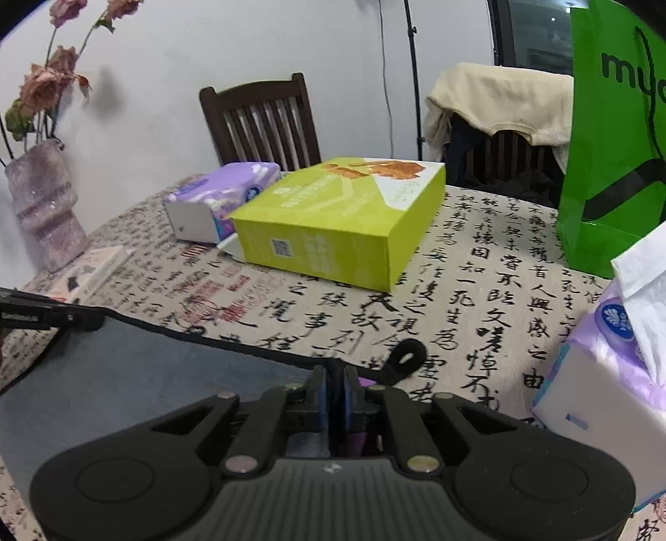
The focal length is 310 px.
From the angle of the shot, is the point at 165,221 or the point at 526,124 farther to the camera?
the point at 526,124

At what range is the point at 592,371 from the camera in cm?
9.5

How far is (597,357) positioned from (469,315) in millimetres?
117

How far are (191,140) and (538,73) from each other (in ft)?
3.687

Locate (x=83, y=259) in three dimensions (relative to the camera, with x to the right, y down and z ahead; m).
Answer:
(-0.387, -0.063, 0.356)

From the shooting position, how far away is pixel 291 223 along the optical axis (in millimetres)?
240

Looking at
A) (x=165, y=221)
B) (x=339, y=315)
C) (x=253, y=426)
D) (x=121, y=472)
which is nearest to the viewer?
(x=121, y=472)

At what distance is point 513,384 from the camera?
15.8 cm

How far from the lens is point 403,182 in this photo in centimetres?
28.2

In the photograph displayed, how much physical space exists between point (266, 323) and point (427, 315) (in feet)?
0.388

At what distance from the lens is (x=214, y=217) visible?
12.41 inches

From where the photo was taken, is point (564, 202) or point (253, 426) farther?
point (564, 202)

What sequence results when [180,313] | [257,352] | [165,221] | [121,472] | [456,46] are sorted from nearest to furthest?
[121,472] < [257,352] < [180,313] < [165,221] < [456,46]

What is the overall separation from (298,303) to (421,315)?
0.313ft

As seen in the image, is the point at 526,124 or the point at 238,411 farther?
the point at 526,124

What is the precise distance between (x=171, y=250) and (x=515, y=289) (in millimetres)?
389

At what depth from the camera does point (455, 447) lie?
0.065 m

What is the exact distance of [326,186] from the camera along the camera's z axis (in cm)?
29.3

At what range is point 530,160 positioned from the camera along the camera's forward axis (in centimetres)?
84.5

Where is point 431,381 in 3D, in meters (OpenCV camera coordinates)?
(0.057, 0.048, 0.171)

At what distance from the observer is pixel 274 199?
11.10 inches

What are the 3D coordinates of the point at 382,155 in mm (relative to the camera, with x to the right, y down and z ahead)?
(233, -701, 1382)

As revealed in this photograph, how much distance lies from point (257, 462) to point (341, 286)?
205 millimetres
